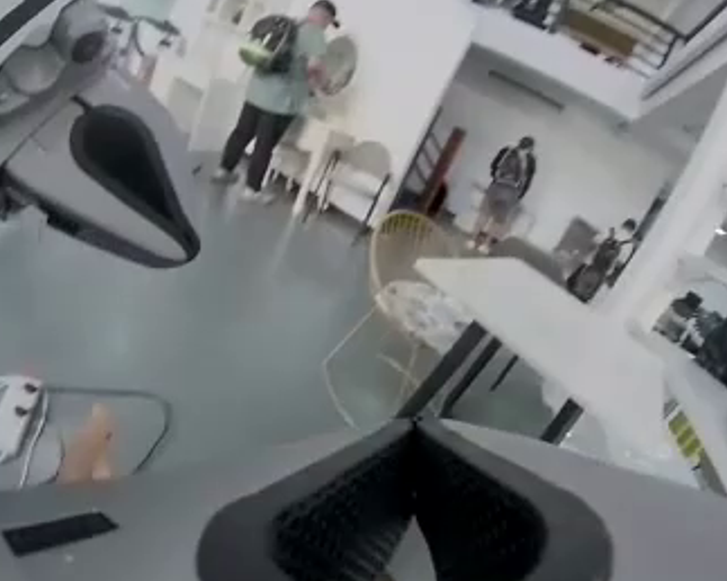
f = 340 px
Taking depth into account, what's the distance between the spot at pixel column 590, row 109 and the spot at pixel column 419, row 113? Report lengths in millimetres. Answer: 2947
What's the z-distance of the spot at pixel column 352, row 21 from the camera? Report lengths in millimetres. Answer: 2452
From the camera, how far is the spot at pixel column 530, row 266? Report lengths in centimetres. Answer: 126.8
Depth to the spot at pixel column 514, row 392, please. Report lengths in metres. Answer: 1.807
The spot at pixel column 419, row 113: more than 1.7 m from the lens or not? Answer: Yes
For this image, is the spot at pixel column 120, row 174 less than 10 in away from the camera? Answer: Yes
